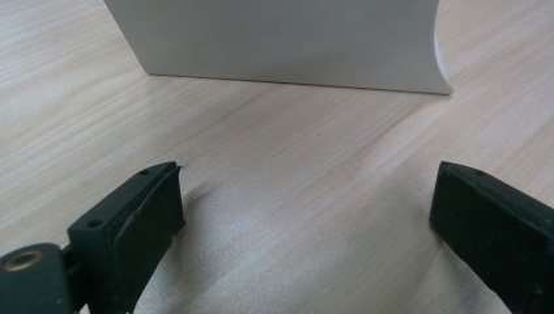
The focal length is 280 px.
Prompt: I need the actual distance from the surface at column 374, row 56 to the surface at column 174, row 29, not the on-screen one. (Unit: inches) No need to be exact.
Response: 3 in

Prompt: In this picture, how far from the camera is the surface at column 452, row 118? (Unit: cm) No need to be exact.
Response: 12 cm

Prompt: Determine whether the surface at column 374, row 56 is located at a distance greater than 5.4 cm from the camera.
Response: yep

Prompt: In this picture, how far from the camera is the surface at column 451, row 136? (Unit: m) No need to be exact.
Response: 0.12 m

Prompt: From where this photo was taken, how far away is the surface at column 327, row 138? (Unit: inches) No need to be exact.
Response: 5 in

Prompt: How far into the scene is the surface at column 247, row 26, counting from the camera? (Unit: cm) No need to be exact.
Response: 10 cm

